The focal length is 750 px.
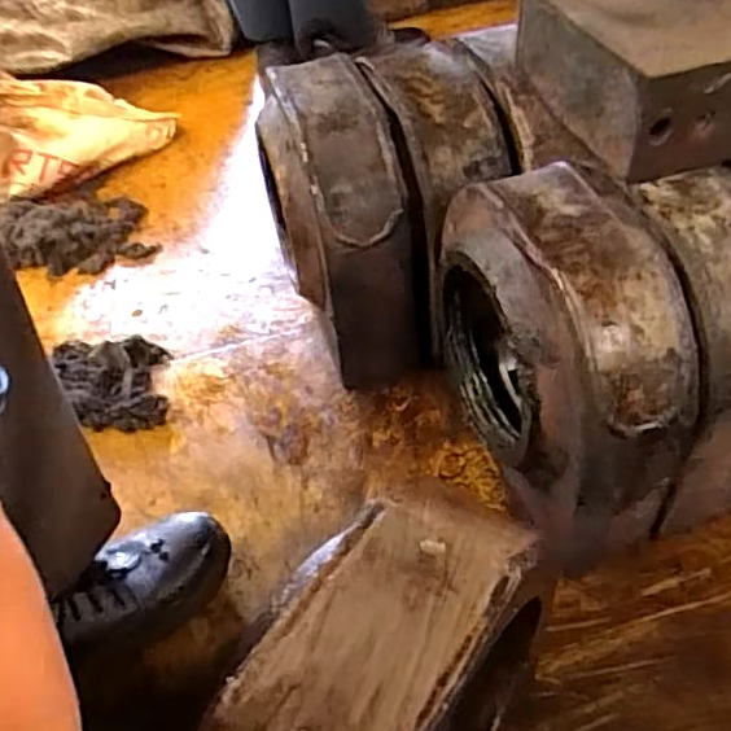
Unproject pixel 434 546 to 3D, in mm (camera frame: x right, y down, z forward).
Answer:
(37, 95, 395)

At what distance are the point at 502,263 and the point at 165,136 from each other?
0.92 m

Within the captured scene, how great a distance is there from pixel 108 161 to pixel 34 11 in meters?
0.39

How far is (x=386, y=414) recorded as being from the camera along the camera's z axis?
33.85 inches

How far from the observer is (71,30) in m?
1.36

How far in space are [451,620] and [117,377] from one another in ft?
2.07

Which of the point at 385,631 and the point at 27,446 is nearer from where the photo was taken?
the point at 385,631

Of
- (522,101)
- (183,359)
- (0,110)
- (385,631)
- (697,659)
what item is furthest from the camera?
(0,110)

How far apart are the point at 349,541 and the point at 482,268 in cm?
28.1

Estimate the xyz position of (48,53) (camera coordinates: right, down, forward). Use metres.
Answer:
(-0.575, -0.566, 1.359)

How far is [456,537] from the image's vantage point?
402 millimetres

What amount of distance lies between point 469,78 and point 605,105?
0.22 metres

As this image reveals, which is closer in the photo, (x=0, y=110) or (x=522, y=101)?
(x=522, y=101)

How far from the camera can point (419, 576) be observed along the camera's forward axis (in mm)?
381

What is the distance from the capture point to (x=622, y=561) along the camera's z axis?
0.71 metres

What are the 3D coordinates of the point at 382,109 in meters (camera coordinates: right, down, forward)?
(0.017, -0.254, 0.743)

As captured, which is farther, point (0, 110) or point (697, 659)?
point (0, 110)

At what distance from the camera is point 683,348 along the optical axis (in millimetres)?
553

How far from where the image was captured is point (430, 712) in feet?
1.10

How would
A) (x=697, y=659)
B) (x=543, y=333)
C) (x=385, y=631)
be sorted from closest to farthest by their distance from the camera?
(x=385, y=631), (x=543, y=333), (x=697, y=659)

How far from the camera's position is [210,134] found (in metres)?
1.37

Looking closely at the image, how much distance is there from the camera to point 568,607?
687 mm

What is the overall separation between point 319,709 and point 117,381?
2.050 feet
